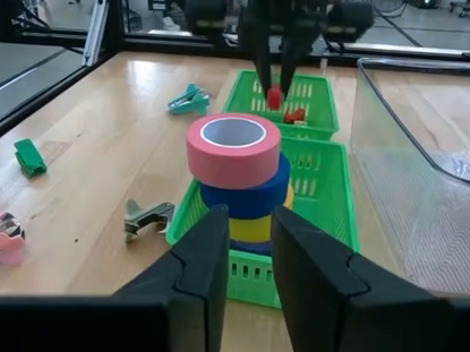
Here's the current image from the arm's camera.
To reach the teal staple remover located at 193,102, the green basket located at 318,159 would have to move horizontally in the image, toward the left.
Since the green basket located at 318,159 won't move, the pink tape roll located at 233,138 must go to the right in the image to meet it.
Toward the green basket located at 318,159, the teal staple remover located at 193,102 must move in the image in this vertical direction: down.
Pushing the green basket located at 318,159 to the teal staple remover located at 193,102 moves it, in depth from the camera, farther
